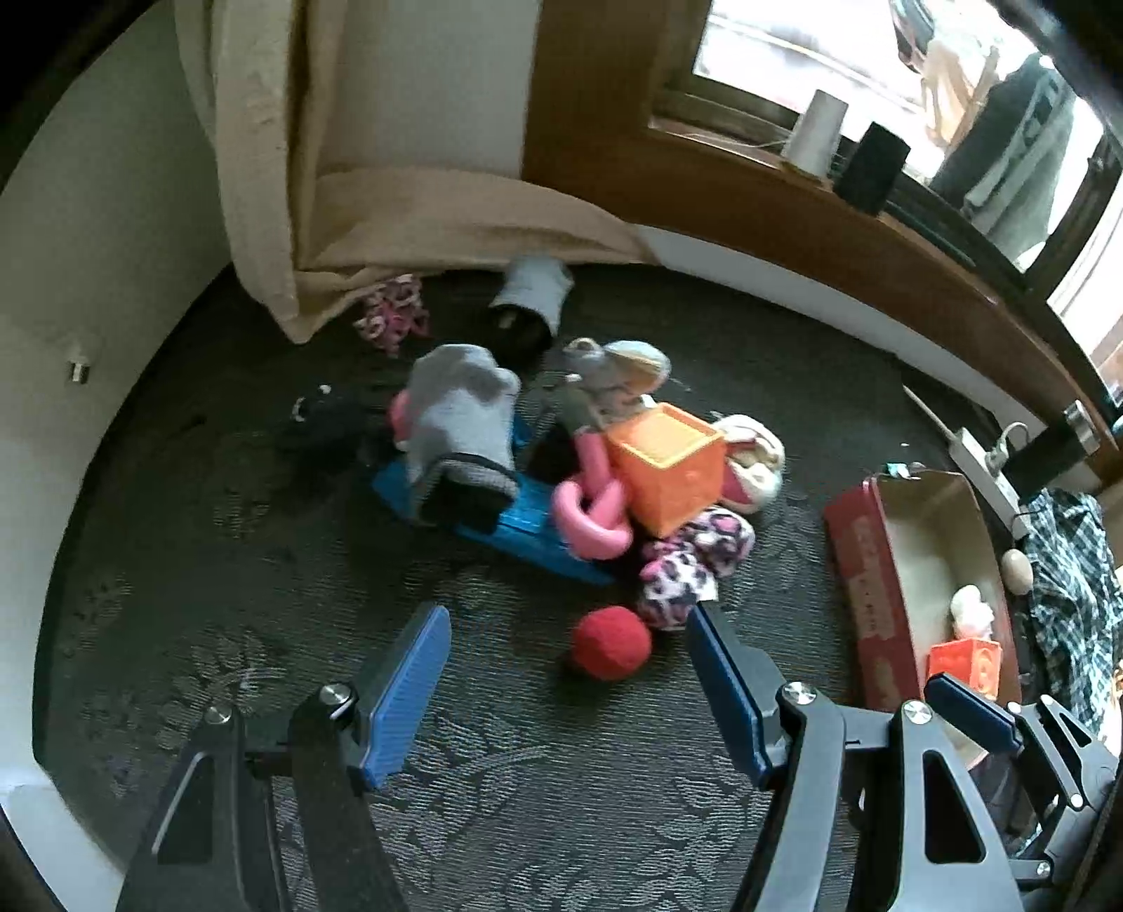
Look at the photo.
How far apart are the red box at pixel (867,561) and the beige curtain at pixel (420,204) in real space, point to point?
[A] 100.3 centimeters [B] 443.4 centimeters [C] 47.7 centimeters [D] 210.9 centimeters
C
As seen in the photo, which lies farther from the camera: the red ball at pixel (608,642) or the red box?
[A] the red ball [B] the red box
B
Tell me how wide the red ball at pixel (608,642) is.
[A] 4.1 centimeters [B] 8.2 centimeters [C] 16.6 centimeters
A
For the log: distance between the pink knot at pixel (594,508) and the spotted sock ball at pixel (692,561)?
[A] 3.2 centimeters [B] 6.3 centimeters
B
